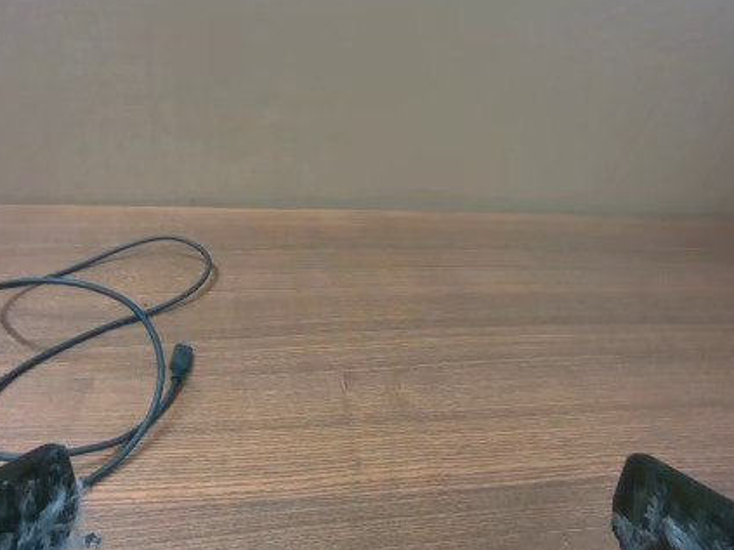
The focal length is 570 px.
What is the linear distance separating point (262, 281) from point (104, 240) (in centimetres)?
16.4

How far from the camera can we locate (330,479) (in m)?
0.308

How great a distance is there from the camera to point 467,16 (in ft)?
1.857

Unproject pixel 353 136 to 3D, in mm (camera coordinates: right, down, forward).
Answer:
(-15, -149, 607)

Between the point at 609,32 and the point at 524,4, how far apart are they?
0.102 meters

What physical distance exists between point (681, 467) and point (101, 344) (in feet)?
1.263

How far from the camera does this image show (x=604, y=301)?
51.3cm

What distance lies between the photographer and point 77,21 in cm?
50.8

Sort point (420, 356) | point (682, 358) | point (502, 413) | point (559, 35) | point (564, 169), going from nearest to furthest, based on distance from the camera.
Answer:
1. point (502, 413)
2. point (420, 356)
3. point (682, 358)
4. point (559, 35)
5. point (564, 169)

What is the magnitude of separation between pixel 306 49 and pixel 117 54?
0.180 m

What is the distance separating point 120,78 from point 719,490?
0.584 m

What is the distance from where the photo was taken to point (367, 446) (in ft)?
1.088

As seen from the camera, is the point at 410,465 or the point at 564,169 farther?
the point at 564,169

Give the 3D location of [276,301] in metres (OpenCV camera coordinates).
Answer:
(-0.074, 0.021, 0.459)

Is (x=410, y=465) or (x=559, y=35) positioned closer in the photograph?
(x=410, y=465)

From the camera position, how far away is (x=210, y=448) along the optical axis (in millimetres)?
318

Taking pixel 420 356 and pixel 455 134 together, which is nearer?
pixel 420 356

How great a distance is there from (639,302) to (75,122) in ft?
1.860

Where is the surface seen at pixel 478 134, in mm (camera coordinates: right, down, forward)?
(123, -156, 630)

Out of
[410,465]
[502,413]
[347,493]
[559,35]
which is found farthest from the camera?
[559,35]

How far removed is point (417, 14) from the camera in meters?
0.557

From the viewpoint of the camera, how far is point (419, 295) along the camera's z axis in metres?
0.486

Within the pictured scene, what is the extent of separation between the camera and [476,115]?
619 mm
